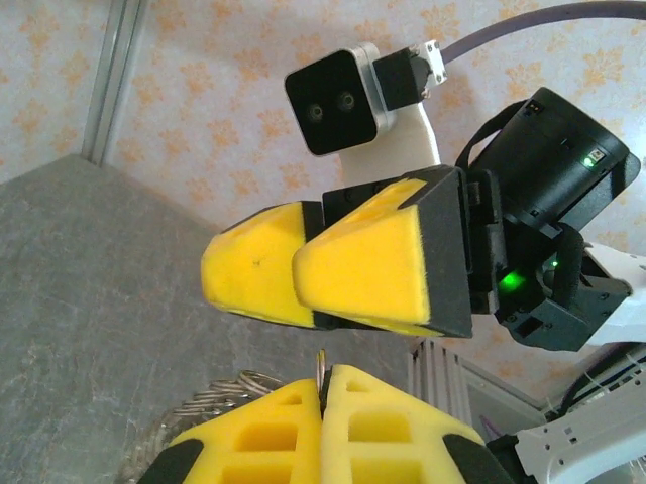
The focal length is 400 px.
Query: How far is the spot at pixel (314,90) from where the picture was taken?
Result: 7 inches
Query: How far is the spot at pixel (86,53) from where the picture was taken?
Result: 23 inches
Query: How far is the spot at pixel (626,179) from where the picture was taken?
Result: 8 inches
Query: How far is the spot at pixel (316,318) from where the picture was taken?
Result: 7 inches
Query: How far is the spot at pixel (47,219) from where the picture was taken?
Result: 22 inches
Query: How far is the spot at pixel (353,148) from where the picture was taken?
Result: 8 inches
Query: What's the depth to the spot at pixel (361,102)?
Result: 7 inches
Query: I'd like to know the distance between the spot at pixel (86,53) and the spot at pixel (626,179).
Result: 27 inches
